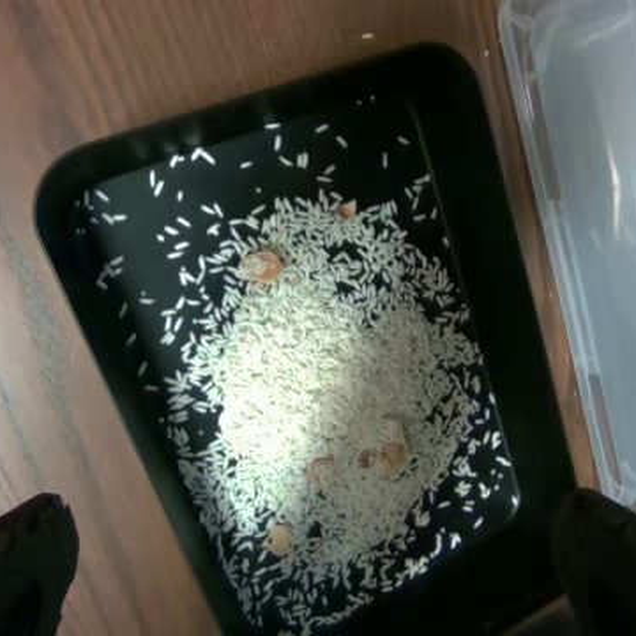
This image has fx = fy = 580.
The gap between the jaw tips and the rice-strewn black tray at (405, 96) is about 234 mm.
